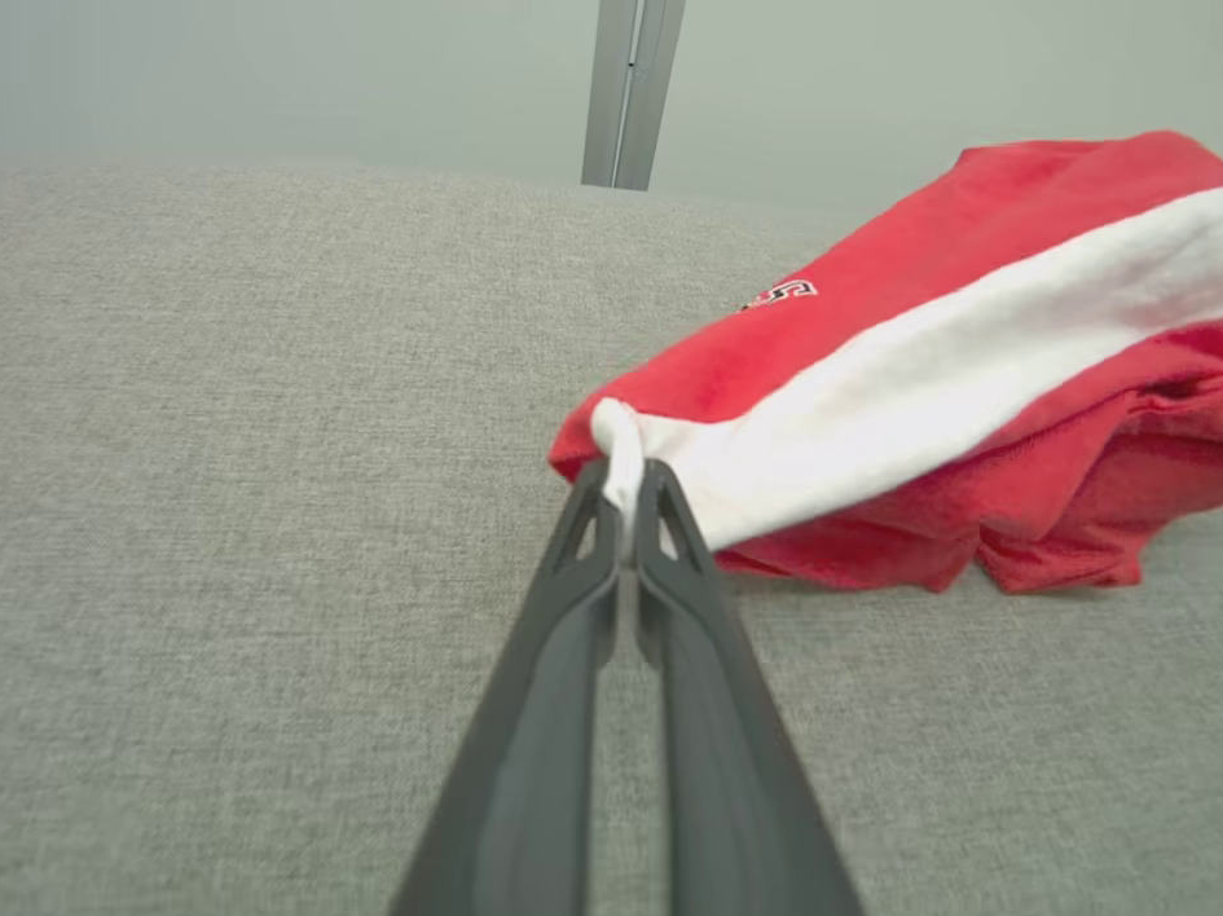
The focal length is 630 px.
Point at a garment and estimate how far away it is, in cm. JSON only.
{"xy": [1024, 379], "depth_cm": 14.2}
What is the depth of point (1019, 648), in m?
0.162
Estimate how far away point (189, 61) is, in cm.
53.9
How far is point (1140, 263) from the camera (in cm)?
14.5
